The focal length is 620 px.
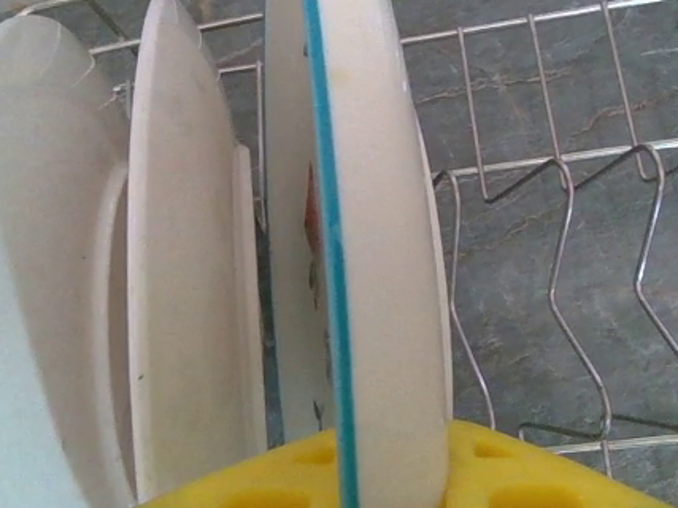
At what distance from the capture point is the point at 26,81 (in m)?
0.138

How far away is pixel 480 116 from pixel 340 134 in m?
0.219

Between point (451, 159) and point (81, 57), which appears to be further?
point (451, 159)

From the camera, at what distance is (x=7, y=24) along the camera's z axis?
143 millimetres

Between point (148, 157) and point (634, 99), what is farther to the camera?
point (634, 99)

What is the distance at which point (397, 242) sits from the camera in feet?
0.219

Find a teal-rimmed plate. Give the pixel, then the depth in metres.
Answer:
[361,240], 0.066 metres

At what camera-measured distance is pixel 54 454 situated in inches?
4.92

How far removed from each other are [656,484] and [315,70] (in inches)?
9.31

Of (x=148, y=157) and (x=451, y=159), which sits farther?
(x=451, y=159)

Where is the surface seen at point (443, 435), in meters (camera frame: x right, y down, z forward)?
(0.012, 0.020, 0.069)

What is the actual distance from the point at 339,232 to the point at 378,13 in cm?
2.8

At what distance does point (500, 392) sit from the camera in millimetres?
253

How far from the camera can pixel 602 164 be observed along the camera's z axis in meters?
0.255

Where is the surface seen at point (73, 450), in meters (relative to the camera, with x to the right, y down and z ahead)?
(-0.052, 0.038, 0.129)

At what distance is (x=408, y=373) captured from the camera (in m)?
0.067

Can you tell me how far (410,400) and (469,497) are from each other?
1.3 centimetres

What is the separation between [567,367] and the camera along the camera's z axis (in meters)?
0.248
